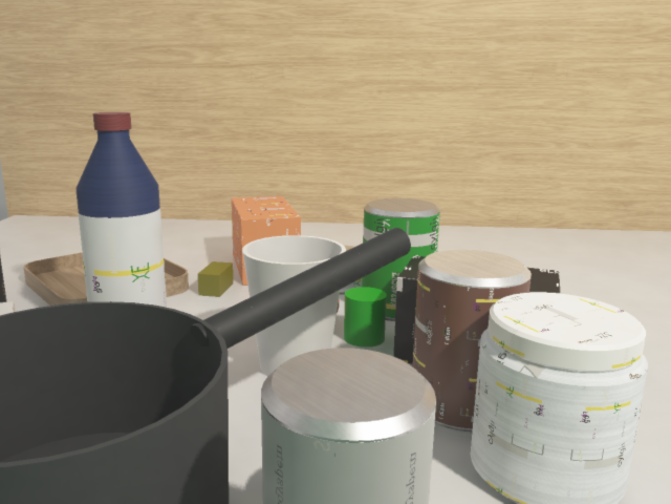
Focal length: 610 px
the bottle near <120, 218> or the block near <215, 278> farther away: the block
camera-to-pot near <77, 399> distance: 0.39 m
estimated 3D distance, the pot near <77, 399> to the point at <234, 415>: 0.11 m
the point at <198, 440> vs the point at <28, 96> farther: the point at <28, 96>
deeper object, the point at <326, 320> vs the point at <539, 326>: the point at <326, 320>
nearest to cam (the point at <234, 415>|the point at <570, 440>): the point at <570, 440>
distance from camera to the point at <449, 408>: 0.42 m
